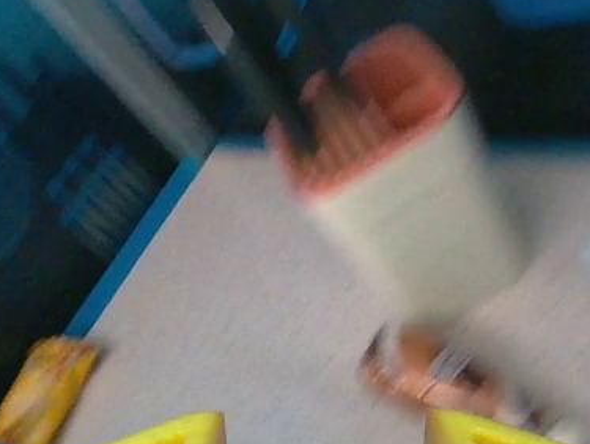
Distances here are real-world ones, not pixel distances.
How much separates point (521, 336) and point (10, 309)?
0.615m

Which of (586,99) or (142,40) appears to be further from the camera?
(142,40)

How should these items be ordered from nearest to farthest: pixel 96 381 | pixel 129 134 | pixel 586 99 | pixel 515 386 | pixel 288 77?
1. pixel 288 77
2. pixel 515 386
3. pixel 586 99
4. pixel 96 381
5. pixel 129 134

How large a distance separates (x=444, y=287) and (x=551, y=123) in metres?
0.218

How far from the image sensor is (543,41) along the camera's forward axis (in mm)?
517

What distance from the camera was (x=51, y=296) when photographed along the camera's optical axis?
82.3 centimetres

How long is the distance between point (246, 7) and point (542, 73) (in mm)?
293

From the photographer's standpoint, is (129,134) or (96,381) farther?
(129,134)

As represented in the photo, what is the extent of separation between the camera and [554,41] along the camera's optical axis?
0.511 metres

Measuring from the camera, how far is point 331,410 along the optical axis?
539mm

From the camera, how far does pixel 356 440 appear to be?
1.669ft

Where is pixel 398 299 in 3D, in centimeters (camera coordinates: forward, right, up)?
(50.3, 8.5, -6.4)

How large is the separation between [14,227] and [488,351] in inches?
23.15

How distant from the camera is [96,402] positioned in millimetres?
704

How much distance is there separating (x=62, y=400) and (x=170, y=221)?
0.271 m

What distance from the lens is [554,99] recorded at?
1.845 ft

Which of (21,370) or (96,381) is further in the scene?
(21,370)

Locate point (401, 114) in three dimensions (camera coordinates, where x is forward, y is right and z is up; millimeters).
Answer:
(440, 77, 78)

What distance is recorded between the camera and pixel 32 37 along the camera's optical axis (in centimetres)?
77.3

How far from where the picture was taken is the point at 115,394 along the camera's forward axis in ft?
2.279

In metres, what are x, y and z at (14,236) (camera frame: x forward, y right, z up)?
(0.780, -0.349, -0.019)

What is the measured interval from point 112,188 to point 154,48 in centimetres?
20.3

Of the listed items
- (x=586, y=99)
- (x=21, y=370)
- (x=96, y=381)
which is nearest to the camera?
(x=586, y=99)
